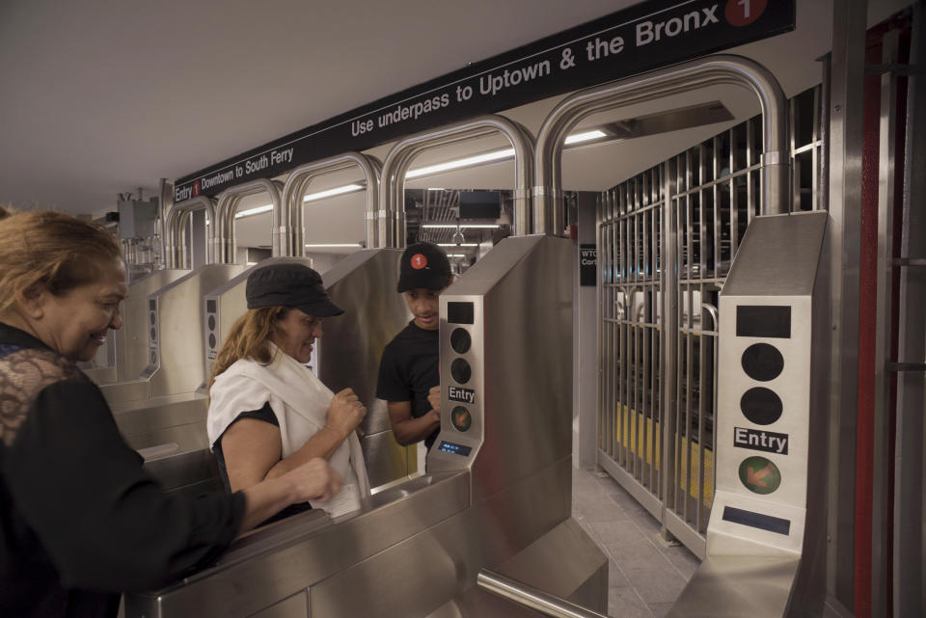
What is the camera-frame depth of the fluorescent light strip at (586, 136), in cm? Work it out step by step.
Opposite edges: (564, 142), (608, 133)
True size across the view ≈ 23.6 cm
Size in the image = √((608 - 564)² + (142 - 133)²) = 45 px
Focal length ≈ 550 px
Distance from the camera = focal length × true size / size in the image = 550 × 23.6 / 45 = 288.4 cm
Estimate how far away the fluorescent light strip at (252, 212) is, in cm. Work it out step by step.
Opposite edges: (235, 215), (272, 207)
True size across the view ≈ 38.0 cm
Size in the image = √((272 - 235)² + (215 - 207)²) = 38 px
Distance from the camera = focal length × true size / size in the image = 550 × 38.0 / 38 = 550.0 cm
